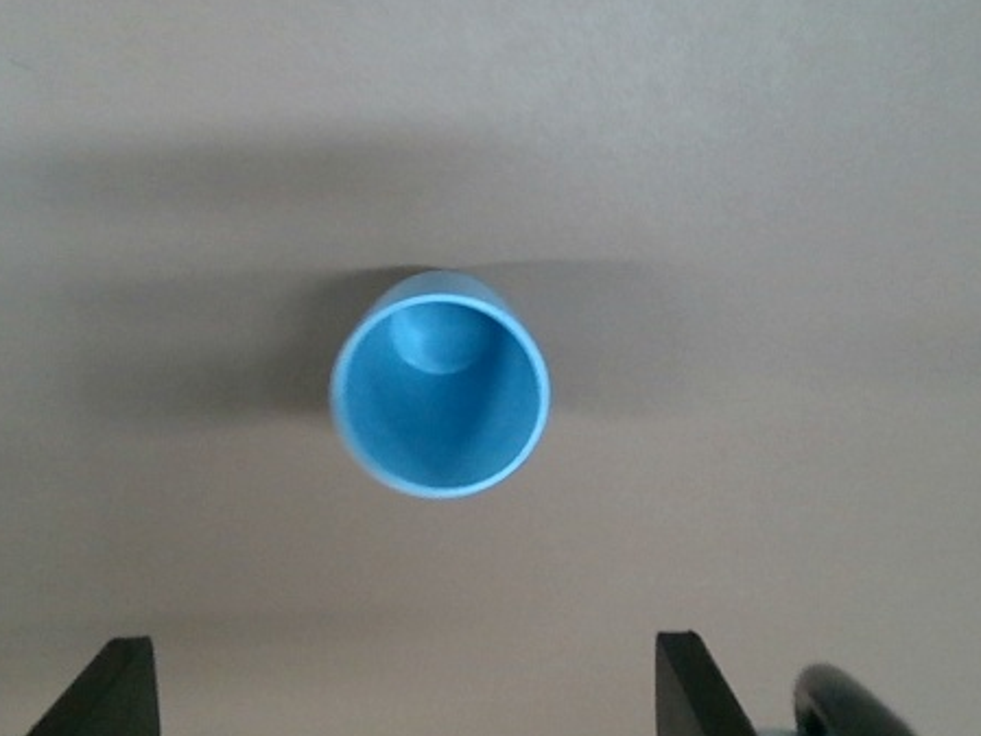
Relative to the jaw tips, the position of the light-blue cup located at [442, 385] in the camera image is higher.
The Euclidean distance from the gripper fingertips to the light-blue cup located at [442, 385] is 9.5 inches.
